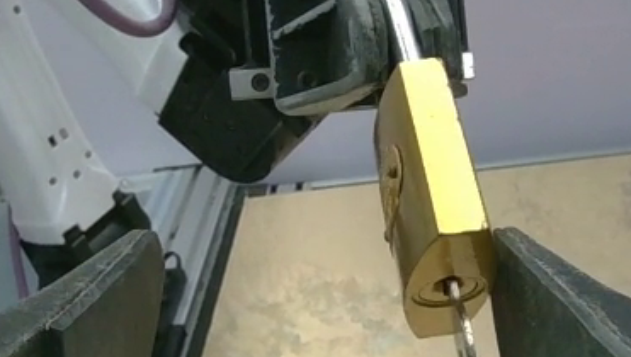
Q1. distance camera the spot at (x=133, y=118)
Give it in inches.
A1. 33.3 in

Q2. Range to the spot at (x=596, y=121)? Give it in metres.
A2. 0.797 m

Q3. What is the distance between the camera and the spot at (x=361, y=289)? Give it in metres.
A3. 0.646 m

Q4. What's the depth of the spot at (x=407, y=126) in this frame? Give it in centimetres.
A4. 13.6 cm

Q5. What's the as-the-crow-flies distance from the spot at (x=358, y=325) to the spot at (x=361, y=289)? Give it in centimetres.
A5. 4.4 cm

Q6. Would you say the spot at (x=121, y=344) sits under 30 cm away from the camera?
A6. yes

